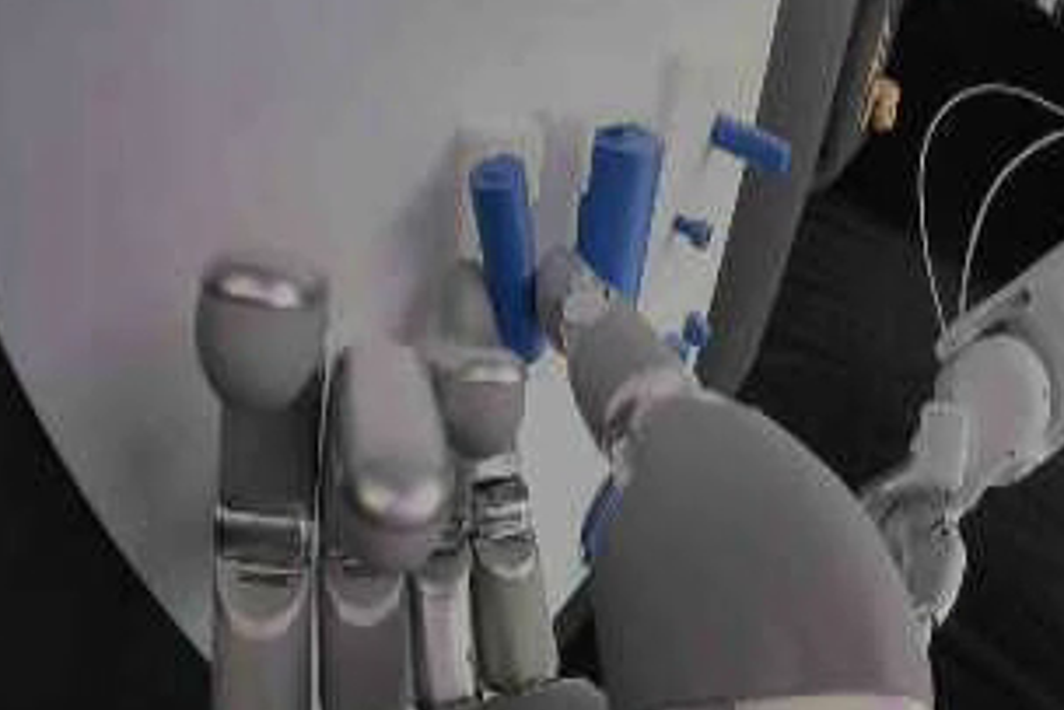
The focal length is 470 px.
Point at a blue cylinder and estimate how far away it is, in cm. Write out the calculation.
Location: (617, 215)
Endpoints: (583, 204), (653, 216)
Size in pixels = √((653 - 583)² + (216 - 204)²) = 71 px
Real size ≈ 2.4 cm
Depth = focal length · real size / size in pixels = 470 · 2.4 / 71 = 15.9 cm
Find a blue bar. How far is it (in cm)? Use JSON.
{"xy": [750, 145], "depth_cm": 21.6}
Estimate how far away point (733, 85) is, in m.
0.241
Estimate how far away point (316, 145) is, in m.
0.089
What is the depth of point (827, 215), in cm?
221.5
